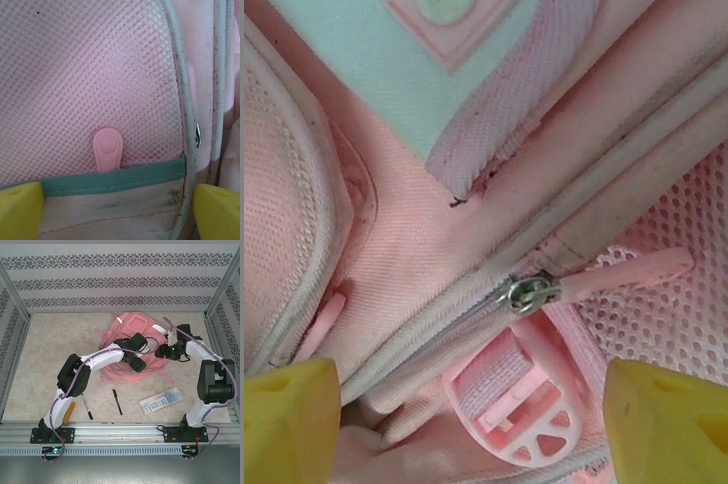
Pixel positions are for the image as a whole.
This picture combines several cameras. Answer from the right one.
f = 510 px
Prompt: How far forward, along the gripper's axis, is the zip slider at x=529, y=292 from the tips of the jaws?
1. 42mm 2. 75mm 3. 24mm
Response: 3

Prompt: How far is the zip slider at x=529, y=292 displaced sideways from the gripper fingers?
Response: 13mm right

